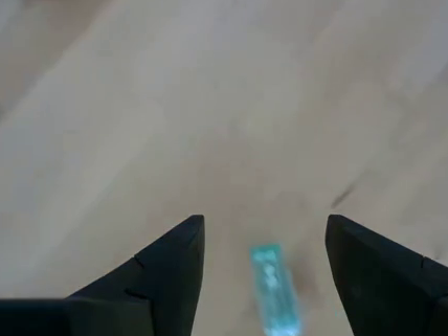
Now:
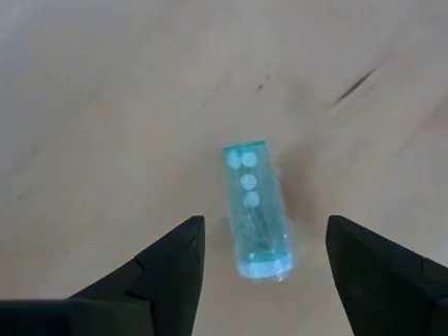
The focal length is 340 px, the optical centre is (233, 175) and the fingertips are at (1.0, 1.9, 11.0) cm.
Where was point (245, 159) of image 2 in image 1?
[267, 254]
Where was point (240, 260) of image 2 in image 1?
[265, 327]
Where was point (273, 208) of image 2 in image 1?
[285, 292]
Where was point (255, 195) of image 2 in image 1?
[274, 278]
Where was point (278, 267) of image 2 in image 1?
[291, 329]
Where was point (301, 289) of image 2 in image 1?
out of view
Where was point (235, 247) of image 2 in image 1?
[261, 318]
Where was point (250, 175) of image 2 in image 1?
[271, 266]
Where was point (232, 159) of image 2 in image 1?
[258, 254]
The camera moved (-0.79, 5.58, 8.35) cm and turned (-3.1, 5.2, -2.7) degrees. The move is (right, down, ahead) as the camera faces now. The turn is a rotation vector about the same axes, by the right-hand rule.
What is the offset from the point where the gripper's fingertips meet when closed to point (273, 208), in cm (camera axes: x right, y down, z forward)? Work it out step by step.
Same point in image 1: (285, 292)
Lens distortion: small
Without the rotation = (285, 292) rotated by (3.1, -5.2, 2.7) degrees = (248, 272)
Parallax in y = 272 - 208 = 64 px
Pixels from centre = 272 - 175 = 97 px
Depth = (focal length * move down - pixels from centre * move ahead) / parallax = (340 * 5.58 - 97 * 8.35) / 64 = (1897.2 - 809.95) / 64 = 1087.25 / 64 = 17.0 cm
Right of the camera = (x - centre x) * depth / focal length = (273 - 233) * 17.0 / 340 = 2.0 cm
Down from the camera = (y - centre y) * depth / focal length = (208 - 175) * 17.0 / 340 = 1.6 cm
Offset = (right, down, depth) - fingertips = (2.0, 1.6, 17.0) - (1.0, 1.9, 11.0) = (1.0, -0.3, 6.0) cm
Between the fingers? no
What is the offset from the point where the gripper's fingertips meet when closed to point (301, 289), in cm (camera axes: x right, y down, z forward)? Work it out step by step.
Same point in image 1: out of view, so can't triangulate
Depth ≈ 18.2 cm
Right of the camera = (x - centre x) * depth / focal length = (301 - 233) * 18.2 / 340 = 3.6 cm
Down from the camera = (y - centre y) * depth / focal length = (289 - 175) * 18.2 / 340 = 6.1 cm
Offset = (right, down, depth) - fingertips = (3.6, 6.1, 18.2) - (1.0, 1.9, 11.0) = (2.6, 4.2, 7.2) cm
Between the fingers? no
